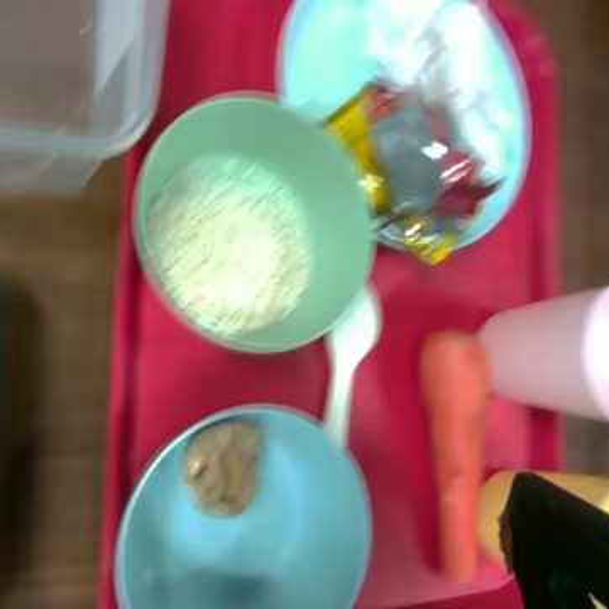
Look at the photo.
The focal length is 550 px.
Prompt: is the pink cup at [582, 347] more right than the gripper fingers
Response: Yes.

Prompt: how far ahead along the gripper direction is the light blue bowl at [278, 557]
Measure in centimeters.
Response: 12.9

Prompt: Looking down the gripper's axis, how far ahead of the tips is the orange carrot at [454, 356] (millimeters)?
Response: 194

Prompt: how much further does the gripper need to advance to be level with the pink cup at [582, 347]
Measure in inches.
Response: 6.7

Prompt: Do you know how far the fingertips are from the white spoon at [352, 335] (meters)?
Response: 0.226

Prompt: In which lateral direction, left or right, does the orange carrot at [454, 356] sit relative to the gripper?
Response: right

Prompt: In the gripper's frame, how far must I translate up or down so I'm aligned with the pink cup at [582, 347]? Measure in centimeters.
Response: down: 6.8

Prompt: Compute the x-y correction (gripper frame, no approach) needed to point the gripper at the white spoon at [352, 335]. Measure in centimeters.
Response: right: 6.3; down: 8.0

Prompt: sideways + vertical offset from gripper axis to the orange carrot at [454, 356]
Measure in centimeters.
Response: right: 11.9; down: 8.8

